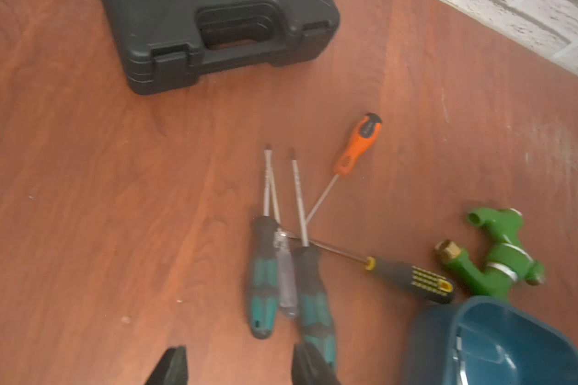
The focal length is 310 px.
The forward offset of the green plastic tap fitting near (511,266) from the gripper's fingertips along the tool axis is 21cm.
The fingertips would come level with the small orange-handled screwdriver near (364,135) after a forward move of 28cm.
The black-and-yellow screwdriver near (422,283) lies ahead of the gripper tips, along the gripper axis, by 18cm.
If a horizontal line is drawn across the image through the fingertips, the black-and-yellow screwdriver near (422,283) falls above it.
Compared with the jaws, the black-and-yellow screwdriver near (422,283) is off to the right.
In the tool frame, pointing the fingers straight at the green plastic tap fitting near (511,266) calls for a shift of 31cm to the right and 16cm down.
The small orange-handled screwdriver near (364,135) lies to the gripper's right.
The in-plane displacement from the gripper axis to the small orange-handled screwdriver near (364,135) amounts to 14cm to the right and 3cm down.
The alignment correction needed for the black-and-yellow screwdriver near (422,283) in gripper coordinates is 19cm to the right and 15cm down.
